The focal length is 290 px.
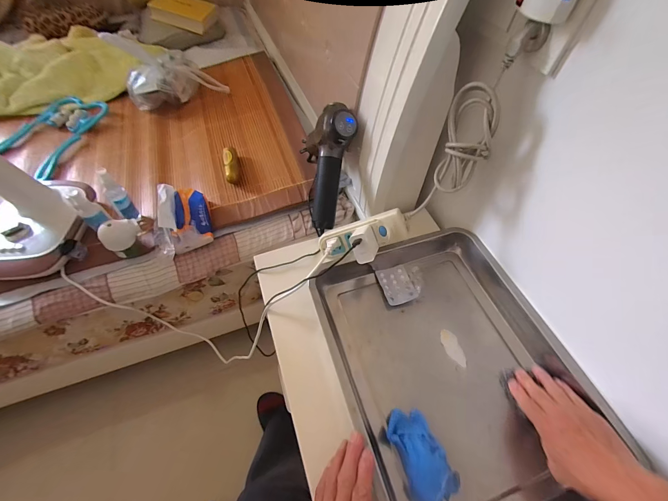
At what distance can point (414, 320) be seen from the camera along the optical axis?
1.763 ft

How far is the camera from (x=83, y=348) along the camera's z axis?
71.7cm

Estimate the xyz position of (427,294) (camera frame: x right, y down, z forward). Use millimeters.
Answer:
(178, 84, 558)

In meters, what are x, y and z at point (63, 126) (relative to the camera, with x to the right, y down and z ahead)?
(-0.827, -0.379, 0.897)

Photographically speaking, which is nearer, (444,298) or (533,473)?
(533,473)

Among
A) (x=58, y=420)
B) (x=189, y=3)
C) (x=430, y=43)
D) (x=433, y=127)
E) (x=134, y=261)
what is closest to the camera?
(x=430, y=43)

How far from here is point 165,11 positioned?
1167 millimetres

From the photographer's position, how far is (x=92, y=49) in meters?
0.990

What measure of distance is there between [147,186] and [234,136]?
273 millimetres

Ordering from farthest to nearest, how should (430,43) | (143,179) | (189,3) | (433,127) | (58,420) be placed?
(189,3), (58,420), (143,179), (433,127), (430,43)

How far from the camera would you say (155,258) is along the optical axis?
2.092 ft

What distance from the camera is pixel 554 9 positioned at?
0.314 meters

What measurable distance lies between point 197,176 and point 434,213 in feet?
2.032

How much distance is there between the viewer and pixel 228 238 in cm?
68.3

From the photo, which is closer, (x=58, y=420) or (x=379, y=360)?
(x=379, y=360)

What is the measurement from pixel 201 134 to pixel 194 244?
418mm

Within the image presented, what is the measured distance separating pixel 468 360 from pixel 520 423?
107mm

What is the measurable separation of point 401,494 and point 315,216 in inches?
19.10

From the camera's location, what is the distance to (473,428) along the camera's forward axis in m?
0.439

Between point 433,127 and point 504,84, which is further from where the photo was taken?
point 433,127

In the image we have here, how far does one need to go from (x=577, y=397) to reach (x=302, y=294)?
0.439 meters

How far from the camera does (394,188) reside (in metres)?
0.616

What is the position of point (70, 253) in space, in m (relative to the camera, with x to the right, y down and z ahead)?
(-0.571, 0.007, 0.635)
